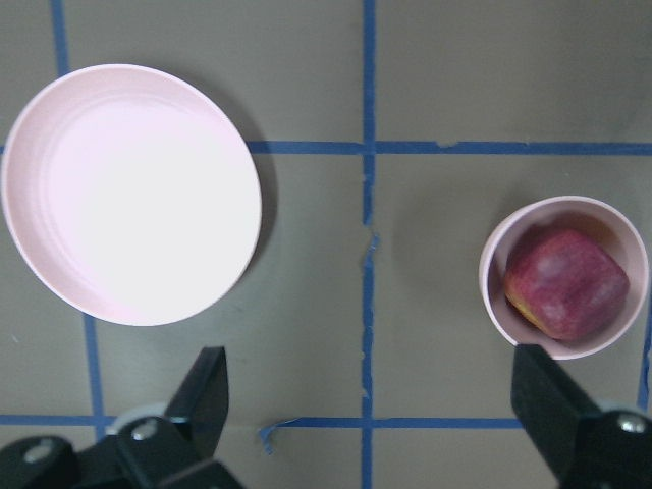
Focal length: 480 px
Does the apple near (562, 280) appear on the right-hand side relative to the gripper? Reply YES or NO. YES
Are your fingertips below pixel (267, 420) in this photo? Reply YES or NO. NO
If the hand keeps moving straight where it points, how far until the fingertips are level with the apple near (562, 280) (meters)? approximately 0.177m
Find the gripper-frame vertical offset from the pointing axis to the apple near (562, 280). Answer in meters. down: 0.024m
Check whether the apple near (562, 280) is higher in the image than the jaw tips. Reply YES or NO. YES
